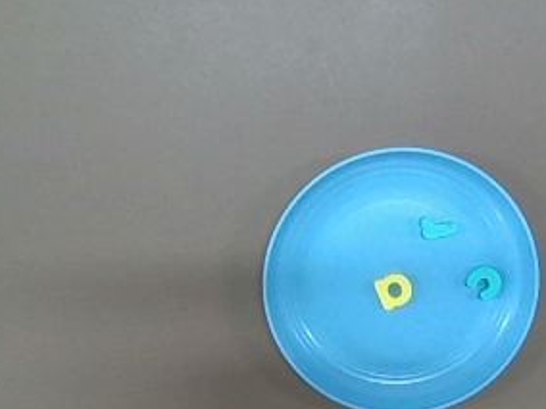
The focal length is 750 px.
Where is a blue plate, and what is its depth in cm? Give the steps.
Pixel: (402, 254)
Edges: (264, 282), (539, 282)
Span in the image = 539 - 264 = 275 px
Real span: about 19.8 cm
Depth = focal length * real span / span in the image = 750 * 19.8 / 275 = 54.0 cm
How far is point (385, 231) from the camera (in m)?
0.545
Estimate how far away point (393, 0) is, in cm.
52.1
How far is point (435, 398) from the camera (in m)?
0.557
